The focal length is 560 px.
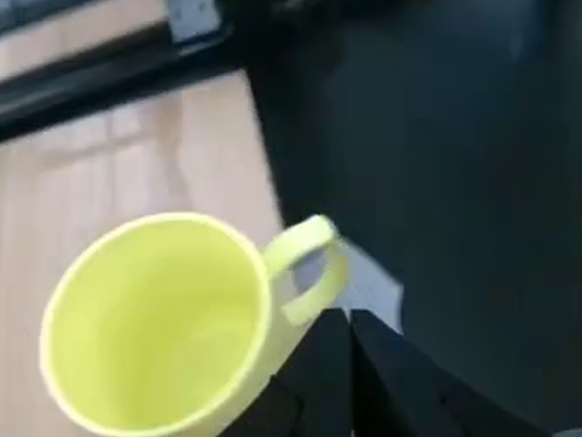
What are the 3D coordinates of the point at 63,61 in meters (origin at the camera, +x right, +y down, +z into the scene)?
(-0.267, -0.183, 0.665)

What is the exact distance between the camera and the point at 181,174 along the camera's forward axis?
0.36 m

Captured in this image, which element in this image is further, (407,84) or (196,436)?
(407,84)

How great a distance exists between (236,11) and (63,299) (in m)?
0.47

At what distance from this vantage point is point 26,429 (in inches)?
11.07

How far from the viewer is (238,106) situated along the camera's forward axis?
1.245 feet

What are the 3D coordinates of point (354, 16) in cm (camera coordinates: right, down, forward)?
(6.9, -22.0, 61.9)

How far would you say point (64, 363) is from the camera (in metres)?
0.21

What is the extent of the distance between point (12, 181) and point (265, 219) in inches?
7.45

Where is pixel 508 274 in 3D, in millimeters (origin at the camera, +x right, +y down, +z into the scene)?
(165, 43, 423)

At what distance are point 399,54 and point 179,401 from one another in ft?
1.41

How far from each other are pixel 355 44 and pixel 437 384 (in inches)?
22.13

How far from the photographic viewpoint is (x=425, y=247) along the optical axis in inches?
17.76

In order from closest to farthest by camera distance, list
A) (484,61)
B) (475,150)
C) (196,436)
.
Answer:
(196,436)
(475,150)
(484,61)

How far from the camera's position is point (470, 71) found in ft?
1.78

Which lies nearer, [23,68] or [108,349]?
[108,349]

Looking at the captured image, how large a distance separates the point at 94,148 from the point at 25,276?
0.329ft

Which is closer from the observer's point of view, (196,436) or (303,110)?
(196,436)

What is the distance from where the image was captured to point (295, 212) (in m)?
0.50

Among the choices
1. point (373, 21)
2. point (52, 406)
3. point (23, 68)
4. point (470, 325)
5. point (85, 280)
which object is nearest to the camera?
point (85, 280)

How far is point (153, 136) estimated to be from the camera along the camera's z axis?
38.3 cm

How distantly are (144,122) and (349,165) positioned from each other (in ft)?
0.64

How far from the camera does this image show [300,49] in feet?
2.00
